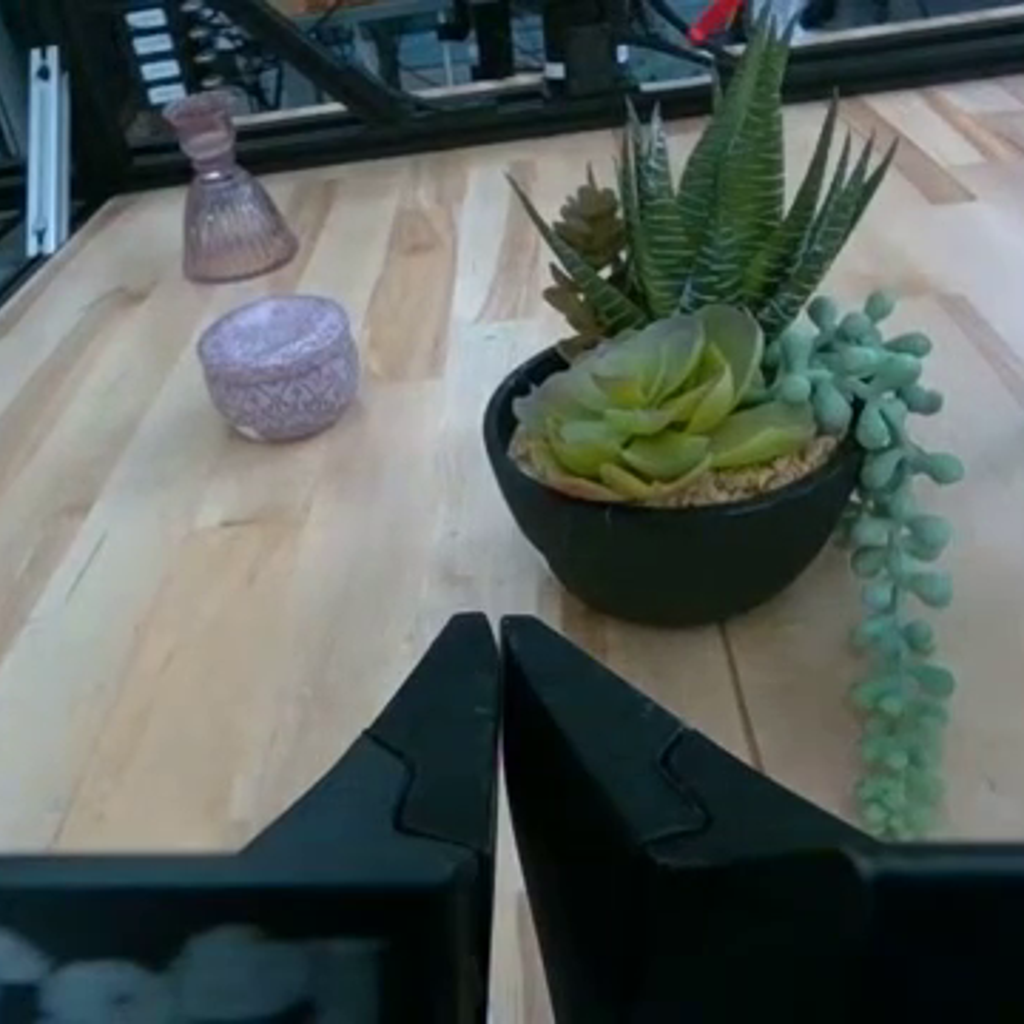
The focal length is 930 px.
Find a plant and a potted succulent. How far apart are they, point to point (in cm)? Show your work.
Plant: at (635, 422), depth ≈ 22.1 cm
Potted succulent: at (704, 445), depth ≈ 21.6 cm
Difference across the image ≈ 1.6 cm
Depth difference = 22.1 - 21.6 = 0.5 cm
Distance = sqrt(difference across the image^2 + depth difference^2) = sqrt(1.6^2 + 0.5^2) = 1.7 cm
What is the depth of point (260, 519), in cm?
33.8
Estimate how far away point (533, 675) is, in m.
0.09
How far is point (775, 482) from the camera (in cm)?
21.9
